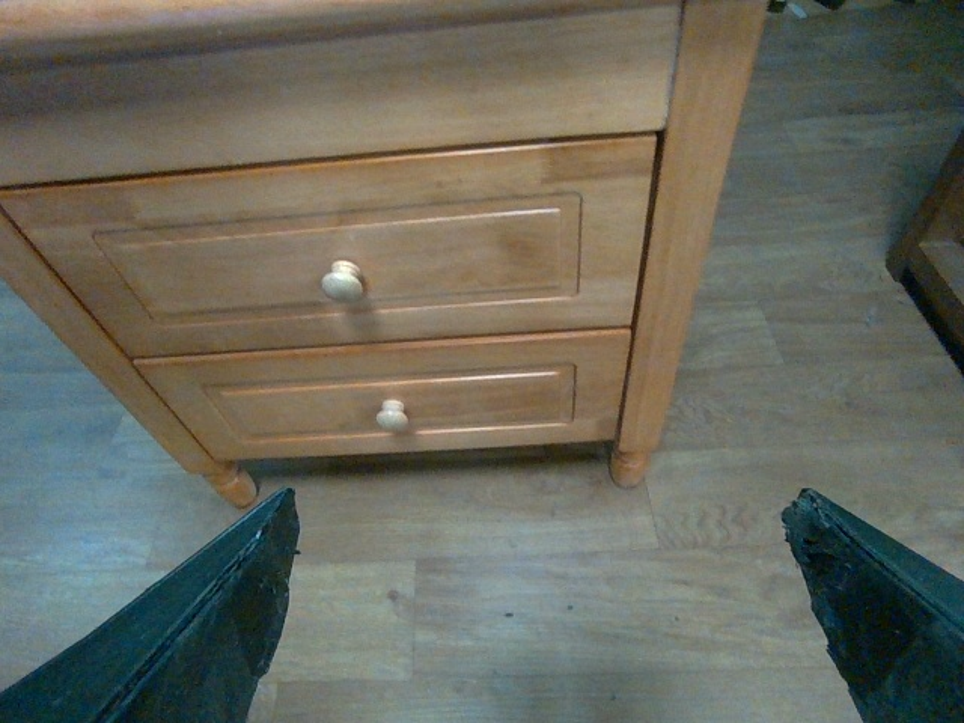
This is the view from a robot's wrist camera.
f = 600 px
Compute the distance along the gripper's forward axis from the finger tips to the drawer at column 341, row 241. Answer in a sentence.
The approach-axis offset between the TCP and the drawer at column 341, row 241 is 10.7 in.
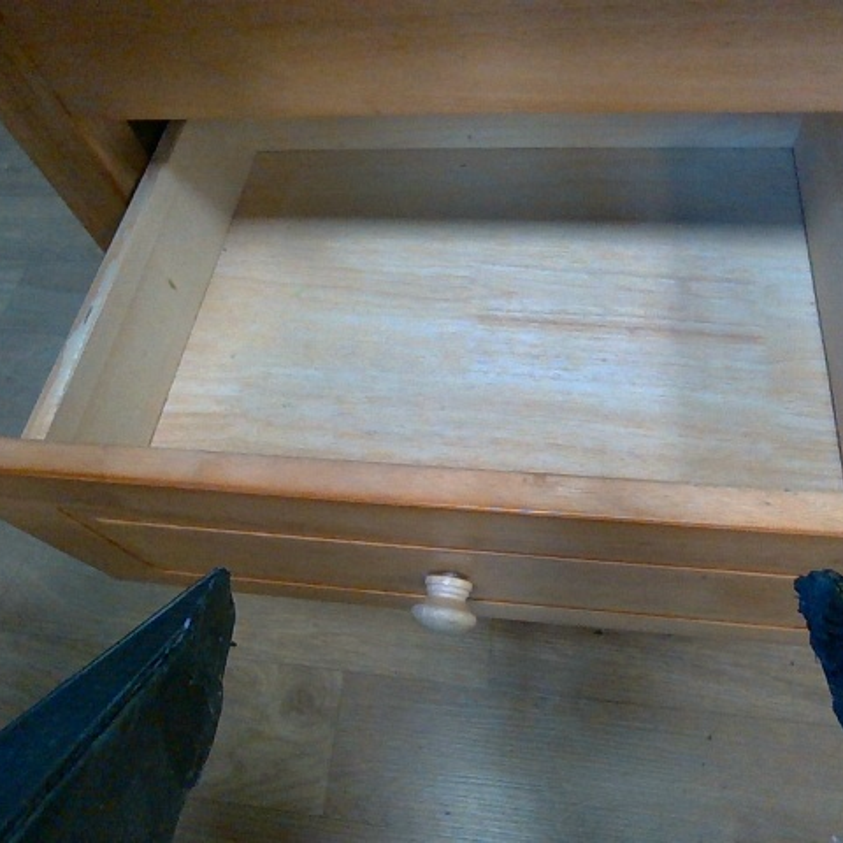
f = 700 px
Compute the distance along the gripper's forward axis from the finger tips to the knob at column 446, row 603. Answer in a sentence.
The approach-axis offset between the TCP and the knob at column 446, row 603 is 4.5 in.
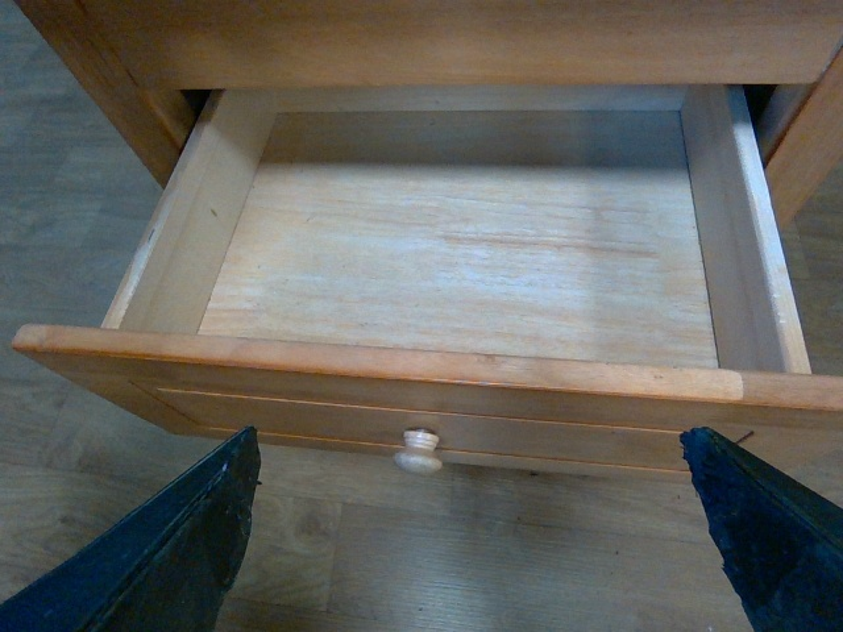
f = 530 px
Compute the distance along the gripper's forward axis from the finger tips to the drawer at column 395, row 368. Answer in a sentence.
The approach-axis offset between the TCP and the drawer at column 395, row 368 is 3.8 in.
